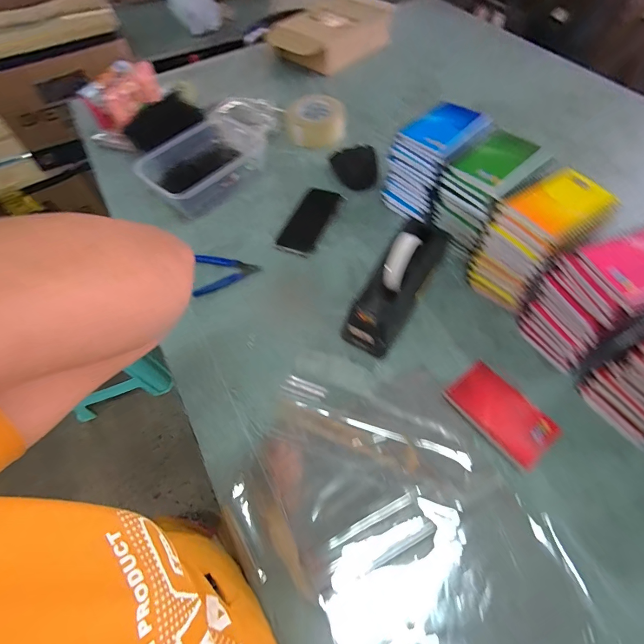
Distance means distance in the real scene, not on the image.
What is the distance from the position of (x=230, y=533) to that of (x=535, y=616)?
13.24 inches

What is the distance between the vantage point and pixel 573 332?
19.04 inches

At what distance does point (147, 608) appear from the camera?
0.680 ft

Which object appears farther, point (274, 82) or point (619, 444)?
point (274, 82)

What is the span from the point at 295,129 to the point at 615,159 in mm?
902

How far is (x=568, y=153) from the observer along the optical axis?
102.8cm

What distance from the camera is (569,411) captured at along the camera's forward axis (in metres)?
0.49

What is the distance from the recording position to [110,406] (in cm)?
142.3

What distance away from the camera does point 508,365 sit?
526 mm

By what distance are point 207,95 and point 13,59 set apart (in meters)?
0.68

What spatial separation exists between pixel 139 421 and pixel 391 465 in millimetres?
1248

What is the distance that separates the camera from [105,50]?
1.25 m

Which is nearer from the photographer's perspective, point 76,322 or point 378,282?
point 76,322

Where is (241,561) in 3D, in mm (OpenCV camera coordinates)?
(-94, 280, 419)

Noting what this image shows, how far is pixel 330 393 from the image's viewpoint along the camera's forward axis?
49.7 cm

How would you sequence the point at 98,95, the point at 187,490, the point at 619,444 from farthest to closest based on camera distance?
1. the point at 187,490
2. the point at 98,95
3. the point at 619,444

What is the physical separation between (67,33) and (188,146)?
1077mm

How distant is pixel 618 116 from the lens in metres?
0.97

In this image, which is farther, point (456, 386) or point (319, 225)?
point (319, 225)

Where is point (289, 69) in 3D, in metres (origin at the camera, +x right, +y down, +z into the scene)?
(-0.095, -0.734, 1.042)

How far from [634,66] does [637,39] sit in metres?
0.11

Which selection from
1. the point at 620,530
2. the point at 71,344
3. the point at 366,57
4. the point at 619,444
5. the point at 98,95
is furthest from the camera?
the point at 366,57

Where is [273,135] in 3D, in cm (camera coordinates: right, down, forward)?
(-11.7, -45.3, 87.1)
